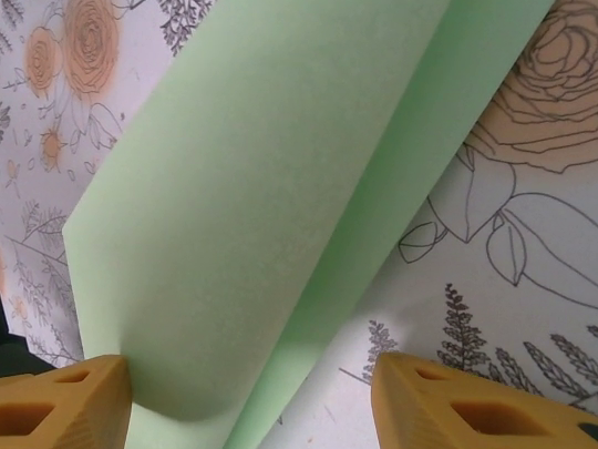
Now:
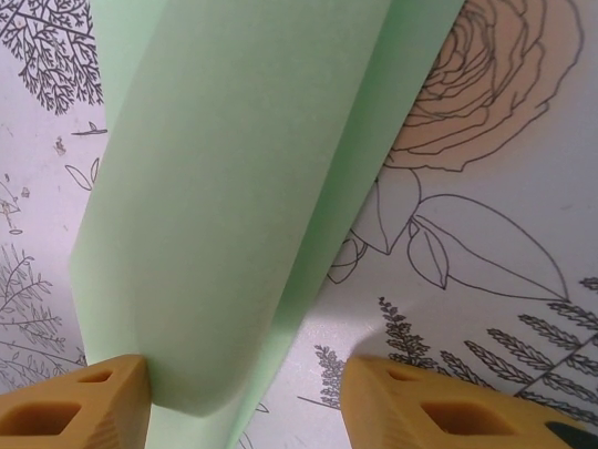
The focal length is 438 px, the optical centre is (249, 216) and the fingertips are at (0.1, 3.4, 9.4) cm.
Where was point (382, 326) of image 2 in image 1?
[443, 312]
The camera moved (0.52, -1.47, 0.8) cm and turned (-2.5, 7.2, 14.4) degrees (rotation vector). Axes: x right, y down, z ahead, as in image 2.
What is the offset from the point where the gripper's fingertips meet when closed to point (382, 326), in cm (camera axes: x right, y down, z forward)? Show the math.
Same point in image 1: (443, 312)
Lens distortion: small
Without the rotation = (443, 312) rotated by (2.5, -7.2, -14.4) degrees = (394, 247)
Disparity in y = 247 - 326 = -79 px
Pixels from centre = 247 - 216 = 31 px
Depth = (focal length * move down - pixels from centre * move ahead) / disparity = (438 * (-1.47) - 31 * 0.8) / (-79) = (-643.86 - 24.8) / (-79) = -668.66 / (-79) = 8.5 cm
Right of the camera = (x - centre x) * depth / focal length = (382 - 249) * 8.5 / 438 = 2.6 cm
Down from the camera = (y - centre y) * depth / focal length = (326 - 216) * 8.5 / 438 = 2.1 cm
From the fingertips = (right, down, depth) - fingertips = (2.6, 2.1, 8.5) - (0.1, 3.4, 9.4) = (2.5, -1.3, -0.9) cm
Is that point where the fingertips would close? maybe
